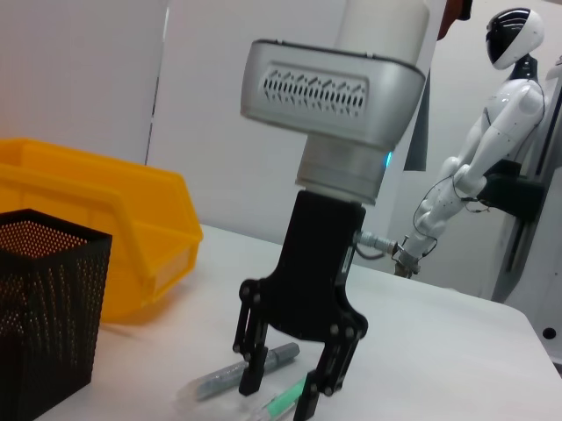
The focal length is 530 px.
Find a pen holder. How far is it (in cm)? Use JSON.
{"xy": [44, 307], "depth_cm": 30.9}
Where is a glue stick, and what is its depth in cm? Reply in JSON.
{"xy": [221, 381], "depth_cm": 39.6}
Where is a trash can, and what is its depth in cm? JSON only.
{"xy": [105, 206], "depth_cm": 43.2}
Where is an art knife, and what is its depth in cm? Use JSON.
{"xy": [283, 403], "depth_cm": 37.9}
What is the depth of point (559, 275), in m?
1.883
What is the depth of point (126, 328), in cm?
46.8
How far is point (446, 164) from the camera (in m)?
2.065
